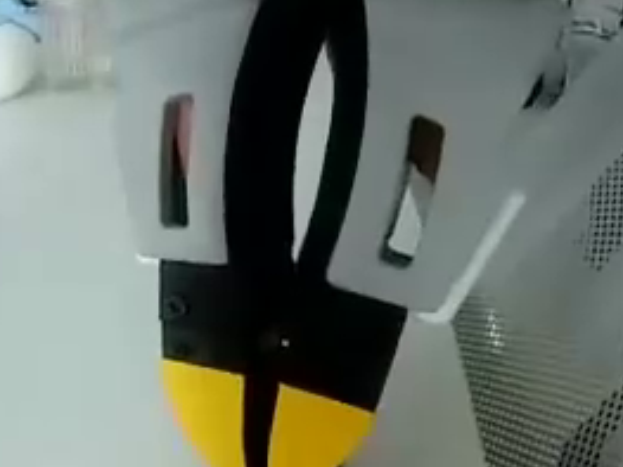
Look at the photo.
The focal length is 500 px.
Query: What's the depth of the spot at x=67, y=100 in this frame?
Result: Roughly 0.486m.
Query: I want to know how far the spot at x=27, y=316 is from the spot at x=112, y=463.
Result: Roughly 0.096m.
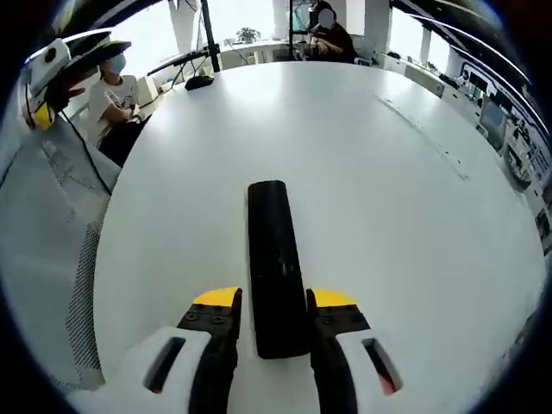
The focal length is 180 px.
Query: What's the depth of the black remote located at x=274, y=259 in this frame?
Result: Roughly 0.119m.
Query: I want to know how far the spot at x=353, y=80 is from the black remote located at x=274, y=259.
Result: Roughly 0.586m.
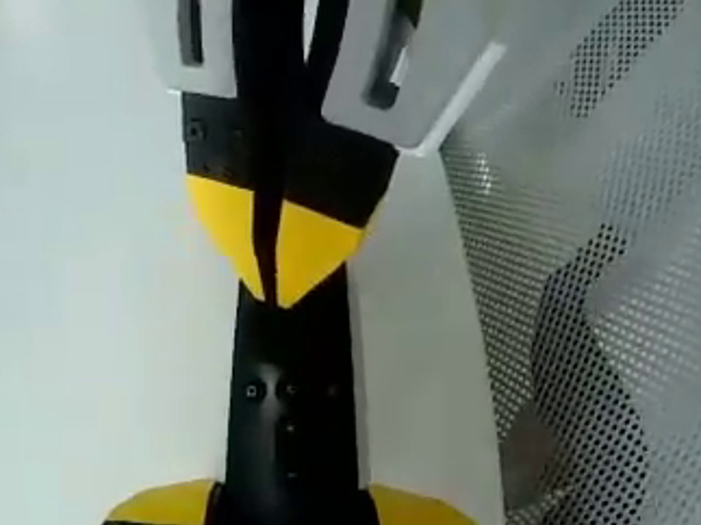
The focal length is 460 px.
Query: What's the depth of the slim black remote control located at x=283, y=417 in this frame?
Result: Roughly 0.127m.
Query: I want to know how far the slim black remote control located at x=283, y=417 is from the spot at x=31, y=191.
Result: Roughly 0.161m.
